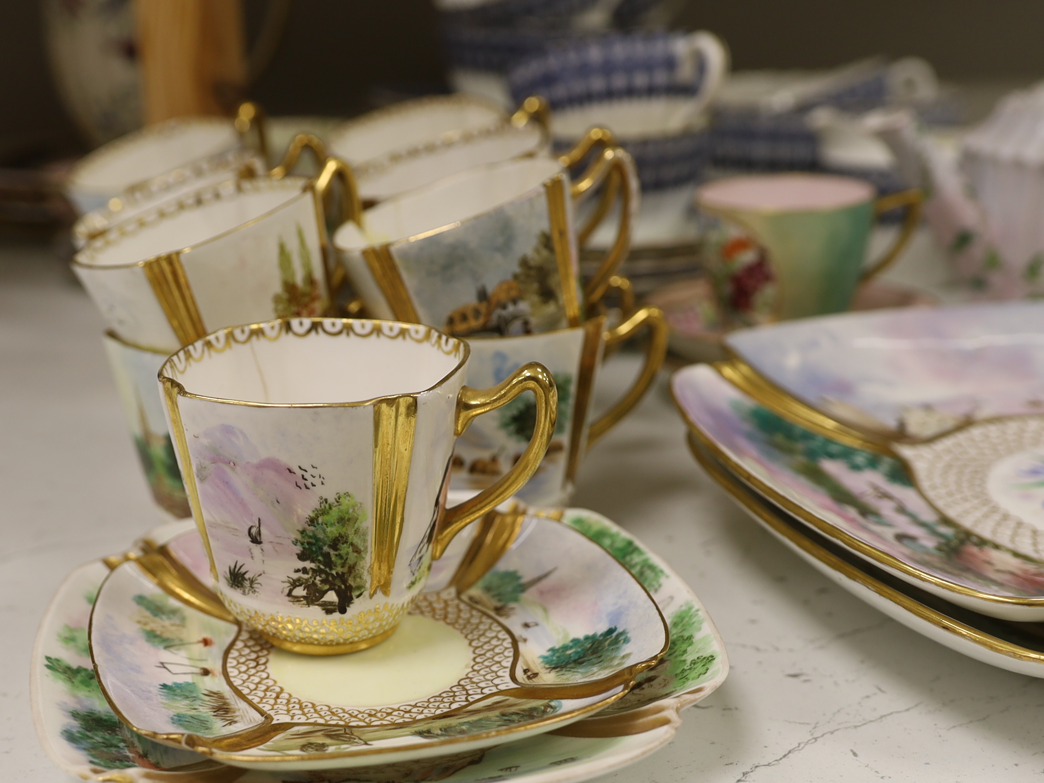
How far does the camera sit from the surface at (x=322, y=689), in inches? The camera is 16.5 inches from the surface at (x=322, y=689).
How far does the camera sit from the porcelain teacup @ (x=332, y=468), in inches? The camera is 15.7 inches from the porcelain teacup @ (x=332, y=468).
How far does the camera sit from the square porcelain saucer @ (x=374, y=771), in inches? The camera is 15.3 inches from the square porcelain saucer @ (x=374, y=771).
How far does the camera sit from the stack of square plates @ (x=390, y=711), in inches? The camera is 16.0 inches from the stack of square plates @ (x=390, y=711).
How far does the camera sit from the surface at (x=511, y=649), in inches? The camera is 17.1 inches from the surface at (x=511, y=649).
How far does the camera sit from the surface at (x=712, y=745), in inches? The camera is 16.8 inches from the surface at (x=712, y=745).
